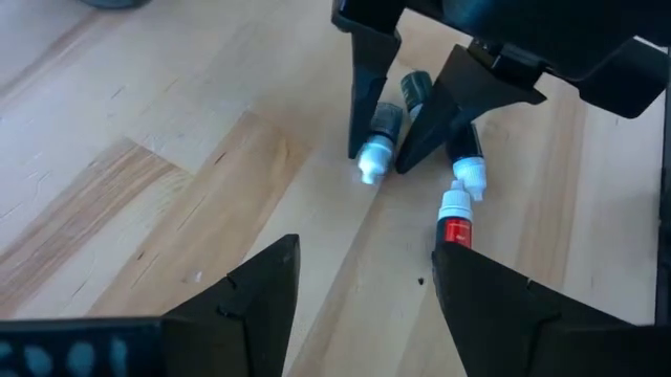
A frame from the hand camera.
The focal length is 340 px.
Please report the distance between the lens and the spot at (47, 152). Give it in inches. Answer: 6.6in or so.
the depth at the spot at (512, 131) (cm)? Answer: That's 25.0cm.
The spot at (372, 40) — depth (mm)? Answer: It's 148mm away.
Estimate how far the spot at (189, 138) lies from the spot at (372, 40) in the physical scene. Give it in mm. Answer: 111mm
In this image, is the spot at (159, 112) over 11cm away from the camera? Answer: Yes
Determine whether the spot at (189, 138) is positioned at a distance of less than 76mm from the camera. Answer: No
